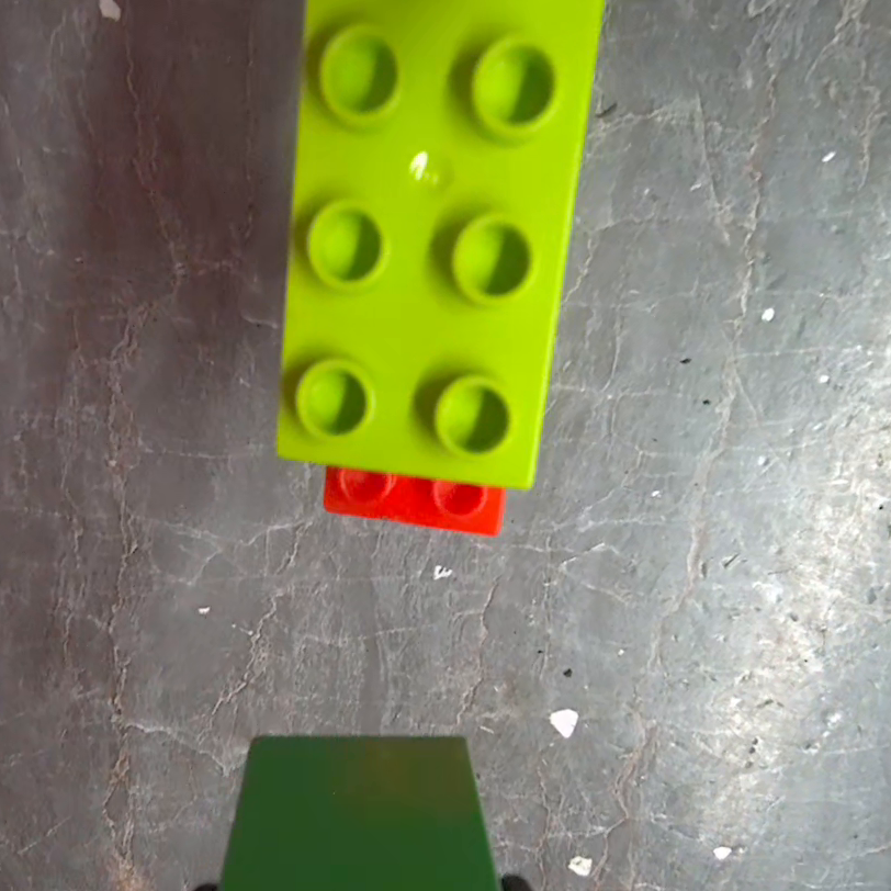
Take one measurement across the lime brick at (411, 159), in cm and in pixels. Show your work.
Real span ≈ 3.0 cm
Edge pixels: (298, 151), (577, 173)
Span in the image = √((577 - 298)² + (173 - 151)²) = 280 px
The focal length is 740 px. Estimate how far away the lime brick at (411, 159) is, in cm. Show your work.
Depth = focal length · real span / span in the image = 740 · 3.0 / 280 = 7.9 cm
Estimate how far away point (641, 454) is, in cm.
21.4
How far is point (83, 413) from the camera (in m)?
0.24
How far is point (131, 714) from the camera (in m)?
0.26
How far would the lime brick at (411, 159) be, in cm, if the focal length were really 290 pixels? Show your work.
Depth = focal length · real span / span in the image = 290 · 3.0 / 280 = 3.1 cm
